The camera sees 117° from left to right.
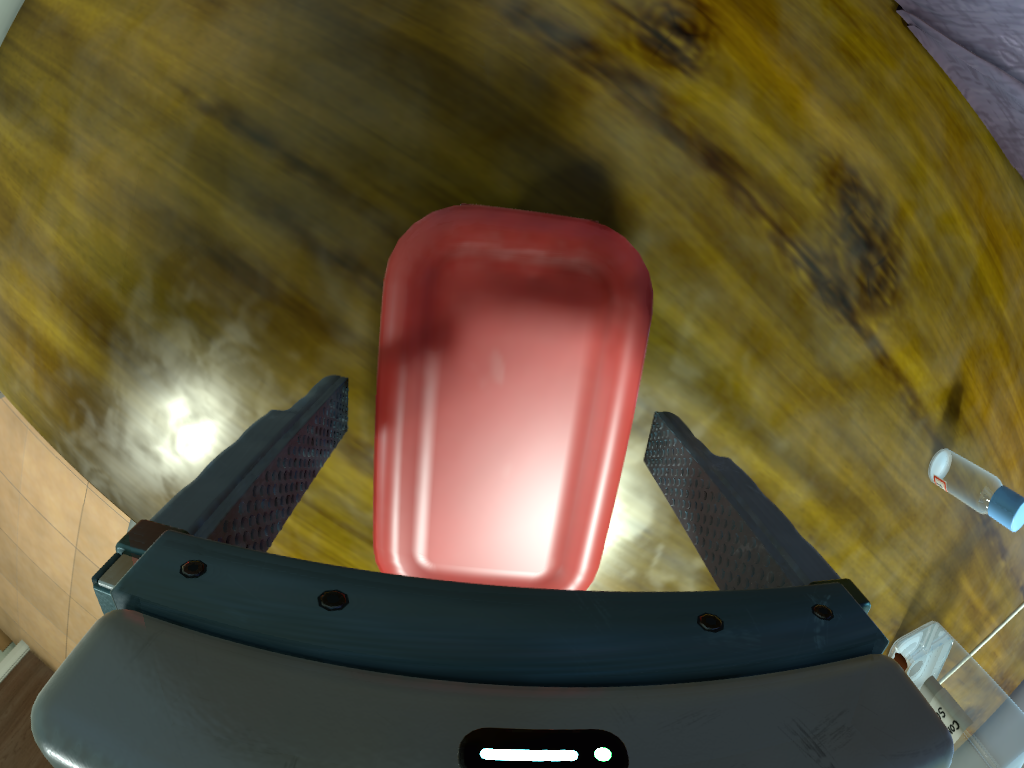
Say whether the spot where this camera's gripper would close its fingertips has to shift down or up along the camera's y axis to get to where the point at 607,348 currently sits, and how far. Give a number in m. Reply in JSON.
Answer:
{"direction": "up", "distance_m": 0.029}

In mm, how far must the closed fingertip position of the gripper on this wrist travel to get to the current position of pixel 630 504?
110

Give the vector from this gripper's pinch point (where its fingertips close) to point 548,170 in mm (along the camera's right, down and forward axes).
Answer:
(22, -117, 16)

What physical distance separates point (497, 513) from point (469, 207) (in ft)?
0.389

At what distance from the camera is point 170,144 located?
208mm

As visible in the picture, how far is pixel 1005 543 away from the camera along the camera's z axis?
31.3cm

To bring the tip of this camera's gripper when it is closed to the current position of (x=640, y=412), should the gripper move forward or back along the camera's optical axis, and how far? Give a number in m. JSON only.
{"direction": "forward", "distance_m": 0.050}

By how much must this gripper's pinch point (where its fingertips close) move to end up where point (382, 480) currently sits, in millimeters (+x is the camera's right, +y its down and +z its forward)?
(-46, 22, -18)

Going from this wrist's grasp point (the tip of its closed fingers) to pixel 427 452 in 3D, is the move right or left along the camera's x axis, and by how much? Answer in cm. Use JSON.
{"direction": "left", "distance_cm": 2.8}

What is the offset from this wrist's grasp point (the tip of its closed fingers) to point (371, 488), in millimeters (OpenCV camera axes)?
(-72, 42, 57)

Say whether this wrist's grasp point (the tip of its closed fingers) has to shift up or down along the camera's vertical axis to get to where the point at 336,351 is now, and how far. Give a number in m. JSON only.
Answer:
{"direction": "up", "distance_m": 0.032}

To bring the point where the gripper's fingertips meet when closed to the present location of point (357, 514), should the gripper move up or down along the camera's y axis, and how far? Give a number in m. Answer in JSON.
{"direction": "down", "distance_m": 0.058}

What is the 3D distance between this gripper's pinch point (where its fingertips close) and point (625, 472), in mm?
95

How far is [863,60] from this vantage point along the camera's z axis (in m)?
0.205

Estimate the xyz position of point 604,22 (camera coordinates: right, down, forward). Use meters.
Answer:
(0.046, -0.181, 0.203)

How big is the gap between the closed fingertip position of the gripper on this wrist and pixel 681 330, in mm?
108

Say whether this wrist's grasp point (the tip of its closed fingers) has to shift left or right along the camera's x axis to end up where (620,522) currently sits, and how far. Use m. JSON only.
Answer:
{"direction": "right", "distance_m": 0.067}

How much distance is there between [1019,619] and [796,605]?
72.8 cm

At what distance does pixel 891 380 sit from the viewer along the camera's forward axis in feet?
0.849

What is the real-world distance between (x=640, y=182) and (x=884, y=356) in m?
0.191
